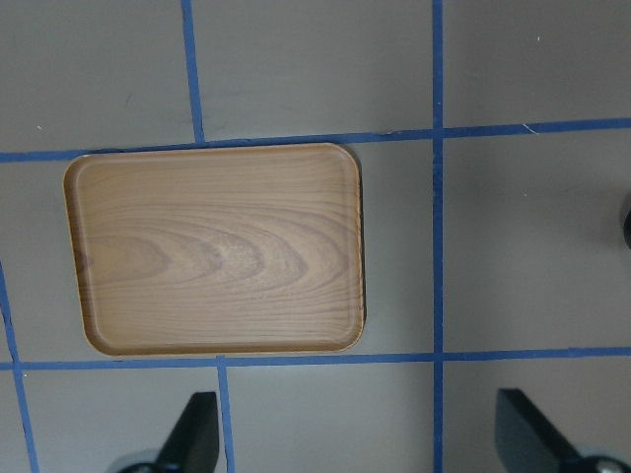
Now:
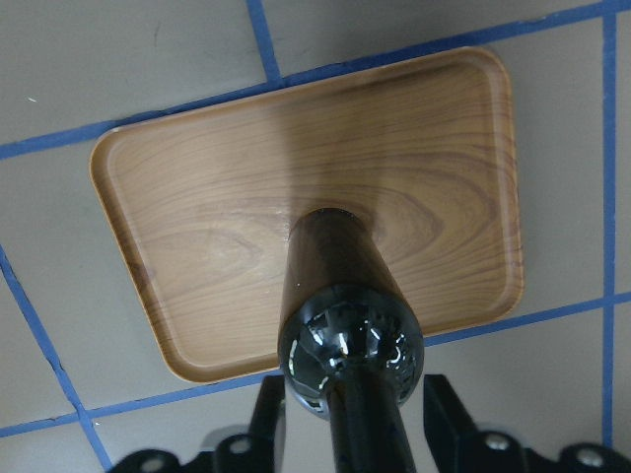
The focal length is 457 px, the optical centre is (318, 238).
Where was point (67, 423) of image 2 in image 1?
[4, 369]
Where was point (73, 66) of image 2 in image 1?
[70, 110]
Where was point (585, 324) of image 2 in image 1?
[418, 373]
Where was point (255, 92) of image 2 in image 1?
[185, 147]
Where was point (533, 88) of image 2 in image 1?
[380, 179]
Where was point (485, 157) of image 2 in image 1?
[342, 222]
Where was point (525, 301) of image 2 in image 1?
[367, 341]
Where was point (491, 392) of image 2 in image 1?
[338, 418]
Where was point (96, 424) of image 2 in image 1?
[24, 375]
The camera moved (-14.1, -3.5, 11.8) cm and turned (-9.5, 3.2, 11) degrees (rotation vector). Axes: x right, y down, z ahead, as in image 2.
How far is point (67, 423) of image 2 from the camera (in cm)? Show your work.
In image 1: (4, 369)
Lens distortion: small
Corrected for the turn = (4, 369) rotated by (9.5, -3.2, -11) degrees = (4, 353)
Parallax in y = 353 - 423 = -70 px
Pixels from centre = 353 - 238 = 115 px
Depth = (focal length * move down - pixels from centre * move ahead) / parallax = (457 * (-3.5) - 115 * 11.8) / (-70) = (-1599.5 - 1357) / (-70) = -2956.5 / (-70) = 42.2 cm
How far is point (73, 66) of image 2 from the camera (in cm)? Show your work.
In image 1: (70, 110)
Lens distortion: small
Corrected for the turn = (70, 110) rotated by (9.5, -3.2, -11) degrees = (-9, 76)
Parallax in x = -9 - 73 = -82 px
Pixels from centre = -9 - 318 = -327 px
Depth = (focal length * move right - pixels from centre * move ahead) / parallax = (457 * (-14.1) - (-327) * 11.8) / (-82) = (-6443.7 - (-3858.6)) / (-82) = -2585.1 / (-82) = 31.5 cm
